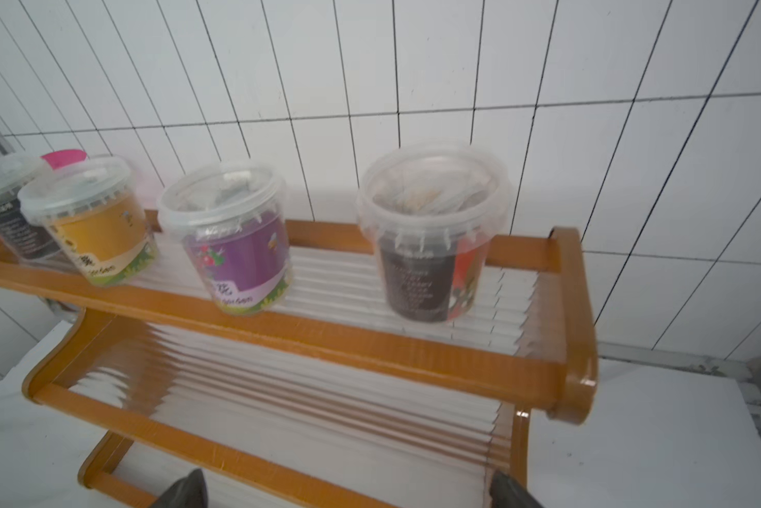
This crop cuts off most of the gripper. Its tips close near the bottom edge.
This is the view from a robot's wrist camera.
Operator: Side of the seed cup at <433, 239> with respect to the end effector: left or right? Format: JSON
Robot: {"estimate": "right"}
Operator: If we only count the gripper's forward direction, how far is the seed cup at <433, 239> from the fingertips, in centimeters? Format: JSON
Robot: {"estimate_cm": 7.5}
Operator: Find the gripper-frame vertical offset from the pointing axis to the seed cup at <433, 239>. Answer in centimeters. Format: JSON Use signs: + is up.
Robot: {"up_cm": 4.4}
